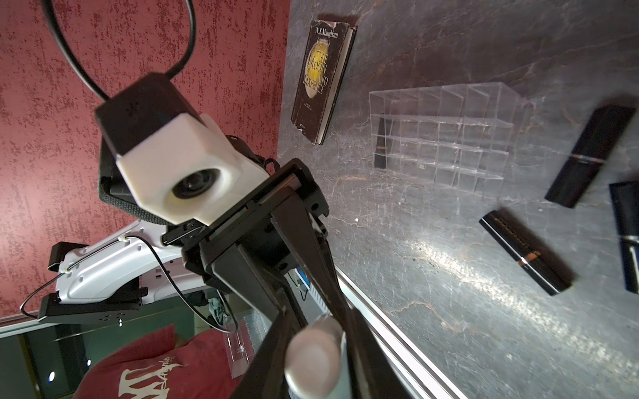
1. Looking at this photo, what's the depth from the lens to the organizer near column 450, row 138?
It's 27.8 cm away.
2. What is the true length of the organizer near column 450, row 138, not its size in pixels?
Maybe 20.5 cm.
